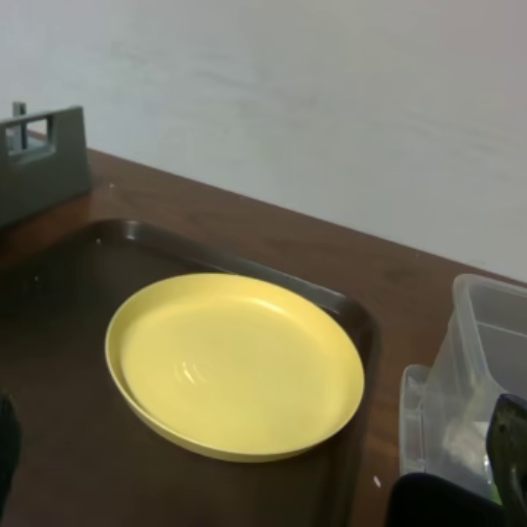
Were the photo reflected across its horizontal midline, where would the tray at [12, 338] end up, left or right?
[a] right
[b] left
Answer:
[b] left
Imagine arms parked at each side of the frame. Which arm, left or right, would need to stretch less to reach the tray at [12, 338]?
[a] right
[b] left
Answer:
[b] left
